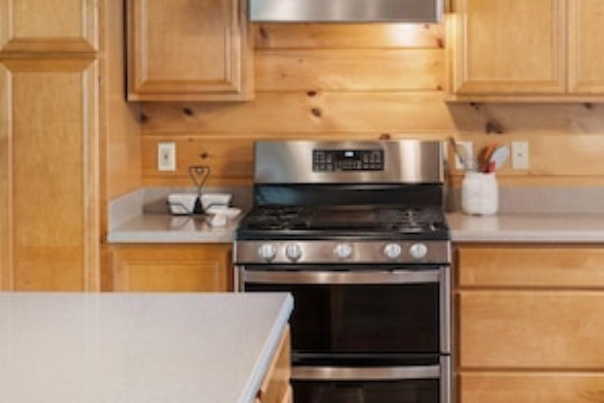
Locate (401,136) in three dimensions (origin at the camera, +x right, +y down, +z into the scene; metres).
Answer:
(0.41, -0.27, 3.64)

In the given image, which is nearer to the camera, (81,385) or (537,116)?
(81,385)

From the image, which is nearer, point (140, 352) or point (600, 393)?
point (140, 352)

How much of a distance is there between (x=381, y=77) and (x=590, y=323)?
4.15 ft

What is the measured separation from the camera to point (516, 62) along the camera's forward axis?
10.9 feet

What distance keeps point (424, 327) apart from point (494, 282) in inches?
11.7

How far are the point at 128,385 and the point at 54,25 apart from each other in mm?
1999

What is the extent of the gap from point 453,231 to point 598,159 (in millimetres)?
856

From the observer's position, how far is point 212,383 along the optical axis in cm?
148

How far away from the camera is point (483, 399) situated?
319cm

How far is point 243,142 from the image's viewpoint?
3.68m

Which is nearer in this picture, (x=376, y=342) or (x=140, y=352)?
(x=140, y=352)

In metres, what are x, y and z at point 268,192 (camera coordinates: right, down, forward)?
(-0.14, -0.04, 3.61)

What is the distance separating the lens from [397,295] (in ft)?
10.1

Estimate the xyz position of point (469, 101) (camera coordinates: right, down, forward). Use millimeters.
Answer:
(680, -404, 3541)

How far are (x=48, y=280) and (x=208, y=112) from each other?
0.93 metres

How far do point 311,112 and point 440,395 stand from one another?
4.08 ft

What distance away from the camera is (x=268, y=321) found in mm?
1874

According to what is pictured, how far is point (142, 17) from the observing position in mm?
3356

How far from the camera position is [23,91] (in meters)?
3.17

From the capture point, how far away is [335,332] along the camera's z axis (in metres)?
3.10
